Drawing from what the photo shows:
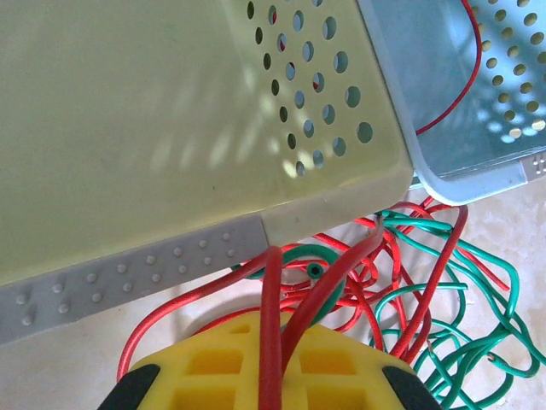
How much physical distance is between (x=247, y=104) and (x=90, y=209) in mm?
98

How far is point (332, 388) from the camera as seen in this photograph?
2.33 inches

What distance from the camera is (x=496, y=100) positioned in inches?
10.54

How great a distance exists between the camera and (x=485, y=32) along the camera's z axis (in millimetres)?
265

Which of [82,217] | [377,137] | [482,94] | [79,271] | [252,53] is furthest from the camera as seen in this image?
[482,94]

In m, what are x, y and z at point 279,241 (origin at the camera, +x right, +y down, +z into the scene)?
(0.003, 0.009, 0.092)

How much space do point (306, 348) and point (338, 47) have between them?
0.11m

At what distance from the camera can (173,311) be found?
155 mm

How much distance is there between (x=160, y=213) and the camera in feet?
0.52

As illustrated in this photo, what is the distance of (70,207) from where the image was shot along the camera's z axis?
144 mm

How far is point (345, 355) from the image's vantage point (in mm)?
70

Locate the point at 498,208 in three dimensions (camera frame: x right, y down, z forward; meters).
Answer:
(0.189, 0.001, 0.271)

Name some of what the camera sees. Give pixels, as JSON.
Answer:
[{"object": "red strand", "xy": [271, 342]}]

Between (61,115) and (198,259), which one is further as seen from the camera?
(61,115)

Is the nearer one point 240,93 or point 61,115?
point 61,115

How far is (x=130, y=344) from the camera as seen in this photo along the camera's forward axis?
14.2 cm

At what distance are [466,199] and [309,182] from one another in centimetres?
6.9

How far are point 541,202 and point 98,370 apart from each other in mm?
362
